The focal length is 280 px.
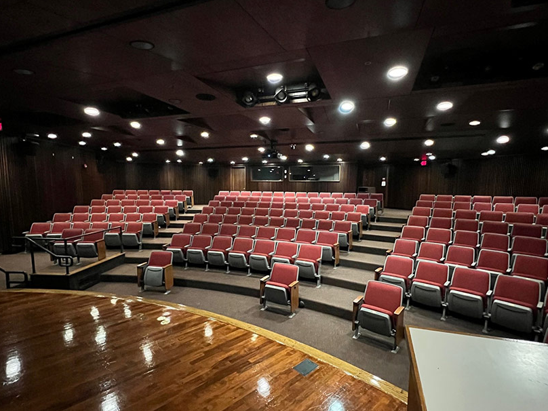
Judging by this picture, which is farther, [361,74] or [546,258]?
[546,258]

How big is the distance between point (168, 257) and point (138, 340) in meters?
1.96

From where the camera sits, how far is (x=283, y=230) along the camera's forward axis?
5.89 metres

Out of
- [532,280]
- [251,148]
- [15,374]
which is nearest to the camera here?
[15,374]

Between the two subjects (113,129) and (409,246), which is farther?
(113,129)

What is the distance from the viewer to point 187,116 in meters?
5.24

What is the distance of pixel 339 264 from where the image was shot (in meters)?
5.34

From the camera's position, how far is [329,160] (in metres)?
11.3

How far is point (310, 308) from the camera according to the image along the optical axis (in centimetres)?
405

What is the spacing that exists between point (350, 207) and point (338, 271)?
127 inches

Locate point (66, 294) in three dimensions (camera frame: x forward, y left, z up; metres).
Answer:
(4.30, 3.23, -1.40)

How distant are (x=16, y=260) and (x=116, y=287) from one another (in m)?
3.14

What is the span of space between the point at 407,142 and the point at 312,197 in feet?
12.8

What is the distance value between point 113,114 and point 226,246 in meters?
3.27

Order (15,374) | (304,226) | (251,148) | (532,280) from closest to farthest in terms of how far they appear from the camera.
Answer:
(15,374) < (532,280) < (304,226) < (251,148)

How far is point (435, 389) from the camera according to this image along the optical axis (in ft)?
3.24

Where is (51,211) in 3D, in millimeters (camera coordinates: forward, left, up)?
(8307, 6592, -216)

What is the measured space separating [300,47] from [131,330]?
3.56 meters

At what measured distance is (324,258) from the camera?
5178mm

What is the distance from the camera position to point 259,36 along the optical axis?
254cm

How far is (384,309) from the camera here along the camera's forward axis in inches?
122

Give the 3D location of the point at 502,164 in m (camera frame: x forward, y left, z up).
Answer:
(9.37, -7.71, 1.35)

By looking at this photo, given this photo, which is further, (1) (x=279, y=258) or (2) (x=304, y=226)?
(2) (x=304, y=226)
